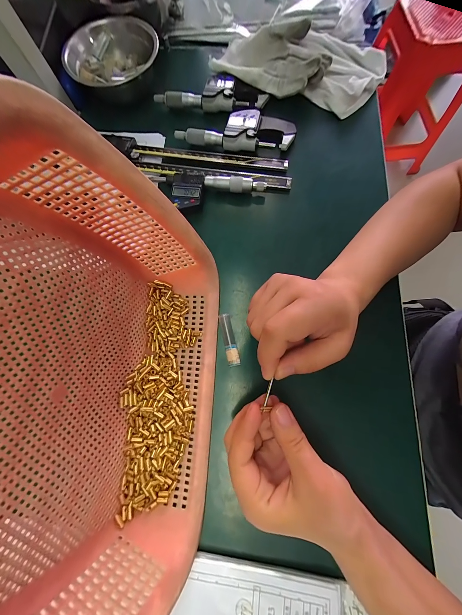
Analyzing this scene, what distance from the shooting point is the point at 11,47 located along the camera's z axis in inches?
10.10

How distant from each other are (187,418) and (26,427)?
0.121m

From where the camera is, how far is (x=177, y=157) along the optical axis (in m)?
0.315

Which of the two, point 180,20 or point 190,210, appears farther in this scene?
point 180,20

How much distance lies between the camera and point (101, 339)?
20.3 cm

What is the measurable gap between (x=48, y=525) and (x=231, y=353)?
0.177 metres

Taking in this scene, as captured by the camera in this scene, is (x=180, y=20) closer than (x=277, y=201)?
No

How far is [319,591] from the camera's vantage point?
0.191 m

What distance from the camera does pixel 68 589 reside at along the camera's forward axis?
159mm

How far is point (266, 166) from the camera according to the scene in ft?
1.019

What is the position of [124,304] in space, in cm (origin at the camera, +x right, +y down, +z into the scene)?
(-9.9, -0.3, 22.0)

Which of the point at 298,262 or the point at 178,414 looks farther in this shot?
the point at 298,262

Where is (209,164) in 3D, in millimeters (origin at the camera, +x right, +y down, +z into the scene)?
(-29, -188, 310)

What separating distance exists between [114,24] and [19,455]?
1.664 ft

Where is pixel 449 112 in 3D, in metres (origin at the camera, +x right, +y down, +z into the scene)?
(0.888, -0.793, 0.958)

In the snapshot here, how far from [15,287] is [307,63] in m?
0.419

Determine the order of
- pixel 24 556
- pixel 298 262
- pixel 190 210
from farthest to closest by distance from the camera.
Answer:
pixel 298 262 → pixel 190 210 → pixel 24 556

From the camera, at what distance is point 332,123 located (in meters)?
0.328

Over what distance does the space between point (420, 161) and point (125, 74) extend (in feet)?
4.532

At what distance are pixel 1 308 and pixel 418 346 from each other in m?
0.424

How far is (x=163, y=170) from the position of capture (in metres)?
0.314

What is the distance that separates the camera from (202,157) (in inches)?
12.34

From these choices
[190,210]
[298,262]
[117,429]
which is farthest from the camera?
[298,262]
